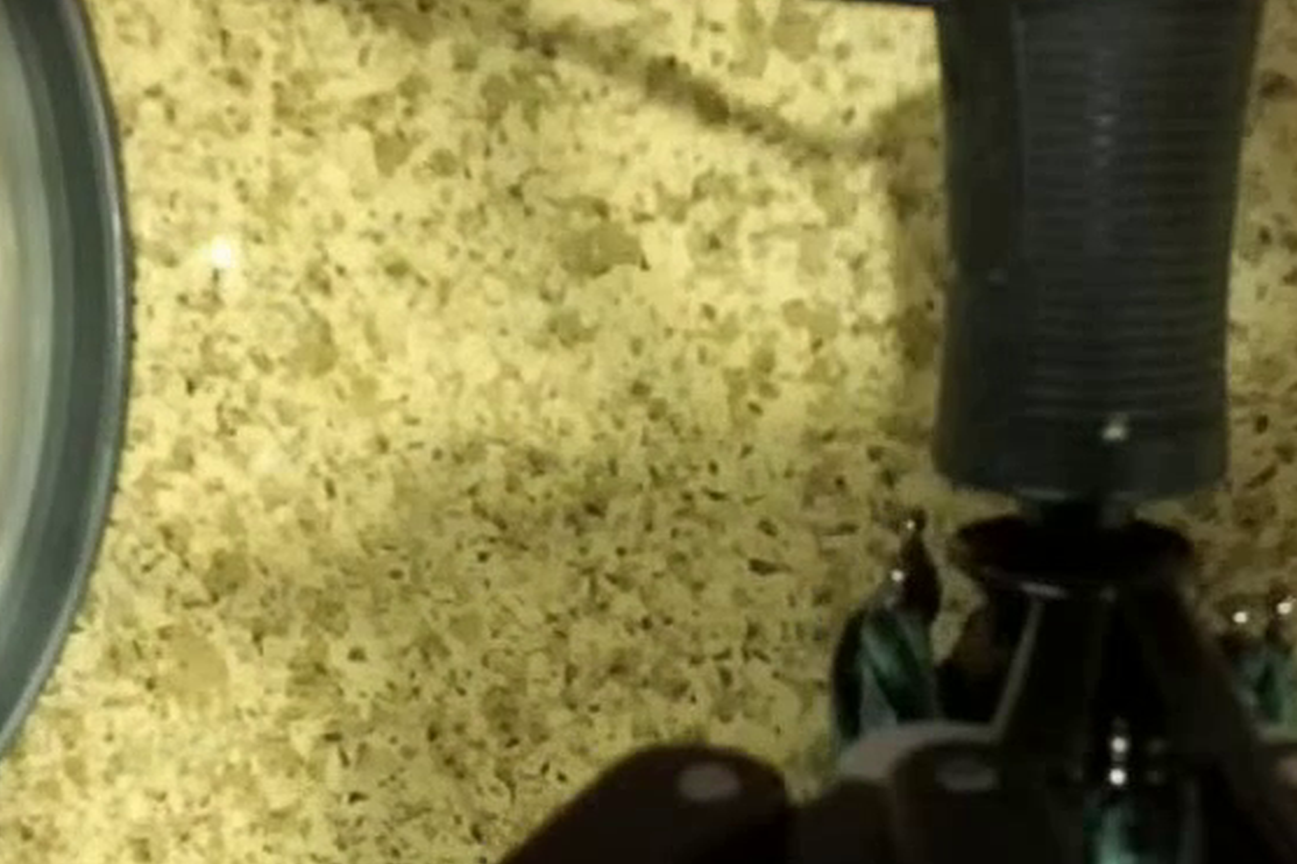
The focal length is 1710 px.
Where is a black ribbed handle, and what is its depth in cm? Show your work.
Pixel: (1100, 26)
Endpoints: (949, 218), (1233, 221)
Span in the image = sqrt((1233 - 949)^2 + (221 - 218)^2) = 284 px
Real span ≈ 2.7 cm
Distance from the camera = focal length * real span / span in the image = 1710 * 2.7 / 284 = 16.3 cm
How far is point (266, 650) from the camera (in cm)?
28.3
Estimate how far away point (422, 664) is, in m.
0.278
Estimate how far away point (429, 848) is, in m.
0.281
